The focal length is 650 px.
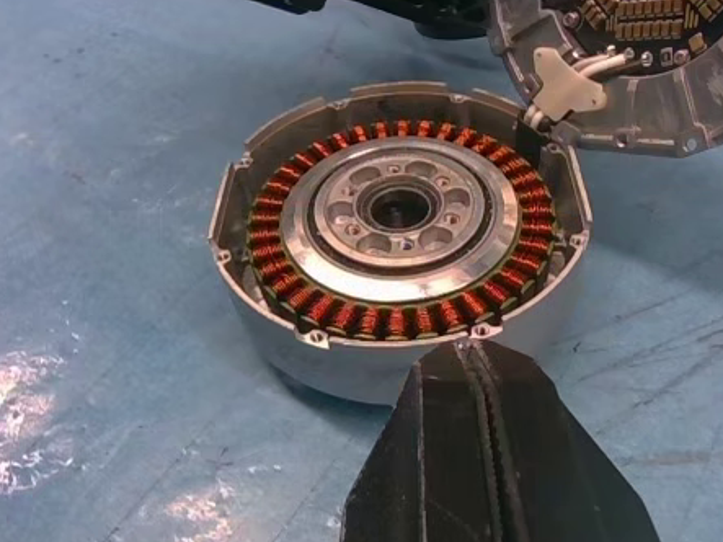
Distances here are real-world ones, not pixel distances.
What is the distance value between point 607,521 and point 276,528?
100 millimetres

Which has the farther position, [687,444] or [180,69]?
[180,69]

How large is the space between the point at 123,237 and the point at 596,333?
0.149m

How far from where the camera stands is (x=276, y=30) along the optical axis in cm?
29.4

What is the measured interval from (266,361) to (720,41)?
0.442ft

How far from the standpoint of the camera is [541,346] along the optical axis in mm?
156

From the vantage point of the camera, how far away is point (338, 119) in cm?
19.1

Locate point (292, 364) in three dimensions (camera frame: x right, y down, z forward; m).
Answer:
(-0.016, 0.022, 0.153)

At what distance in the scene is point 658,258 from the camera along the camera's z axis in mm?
188

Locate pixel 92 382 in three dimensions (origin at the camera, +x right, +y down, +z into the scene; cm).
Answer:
(-7.2, 3.0, 17.7)

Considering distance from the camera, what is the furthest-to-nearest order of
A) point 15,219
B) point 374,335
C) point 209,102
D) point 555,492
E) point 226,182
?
point 209,102
point 15,219
point 226,182
point 374,335
point 555,492

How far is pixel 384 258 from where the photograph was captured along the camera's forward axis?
0.518 ft

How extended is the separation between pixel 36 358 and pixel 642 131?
173mm

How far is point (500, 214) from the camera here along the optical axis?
16.7 centimetres

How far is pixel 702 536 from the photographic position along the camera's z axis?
0.451ft

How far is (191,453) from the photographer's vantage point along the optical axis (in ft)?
0.528

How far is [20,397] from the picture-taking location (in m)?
0.176

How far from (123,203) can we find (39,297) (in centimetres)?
4.3

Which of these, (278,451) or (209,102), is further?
(209,102)

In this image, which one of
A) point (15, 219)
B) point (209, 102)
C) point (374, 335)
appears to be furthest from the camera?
point (209, 102)

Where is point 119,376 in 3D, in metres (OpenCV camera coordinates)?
(-0.065, 0.029, 0.178)

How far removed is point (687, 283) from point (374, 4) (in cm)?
13.4

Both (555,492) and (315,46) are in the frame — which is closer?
(555,492)
